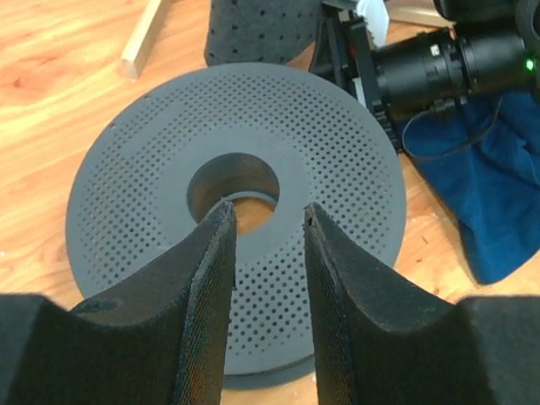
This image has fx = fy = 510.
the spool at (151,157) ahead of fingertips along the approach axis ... 86 millimetres
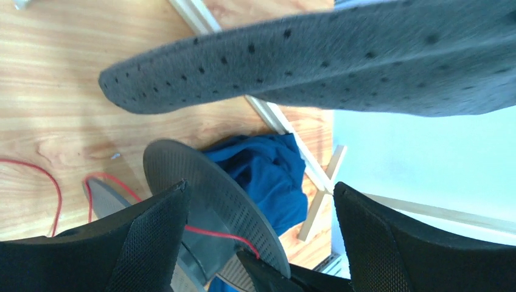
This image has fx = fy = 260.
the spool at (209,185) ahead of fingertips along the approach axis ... 36 millimetres
